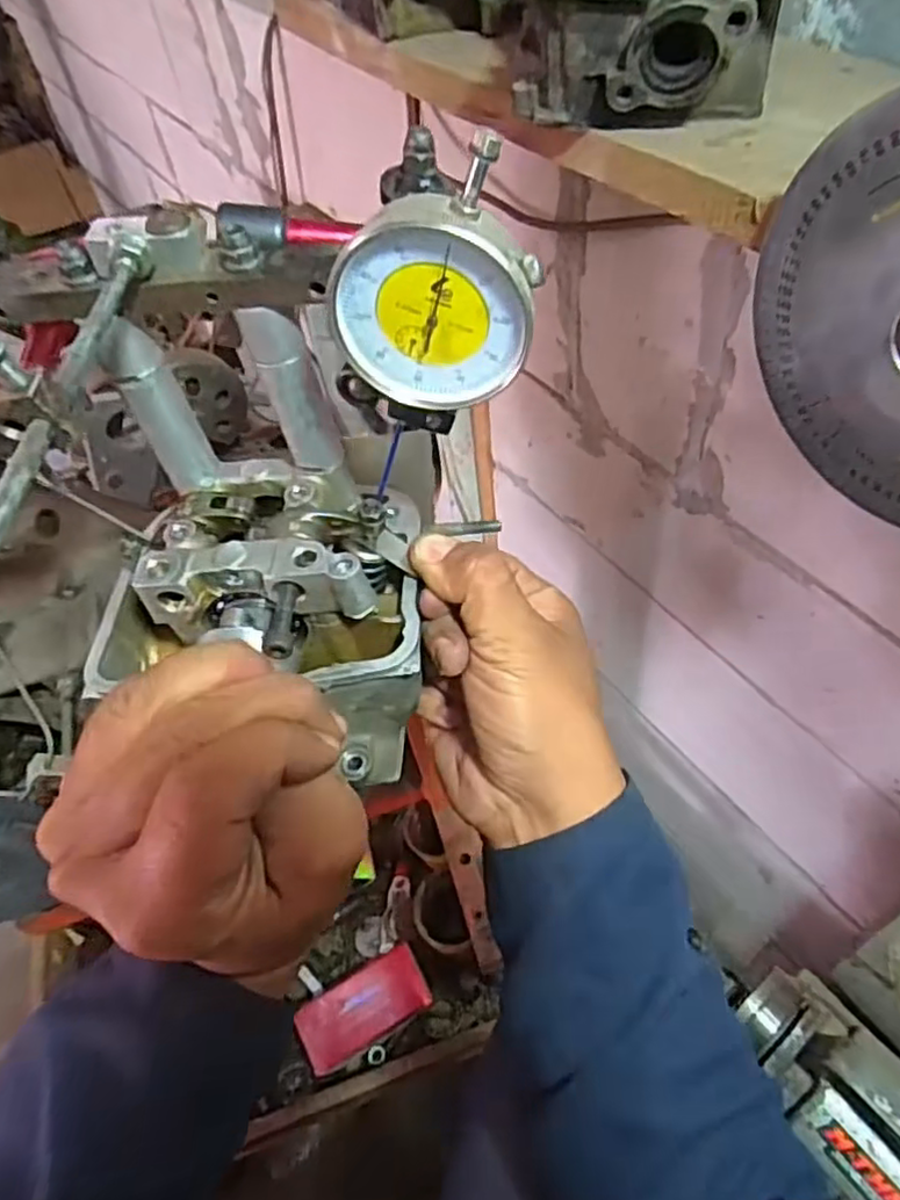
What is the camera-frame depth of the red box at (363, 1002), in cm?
73.9
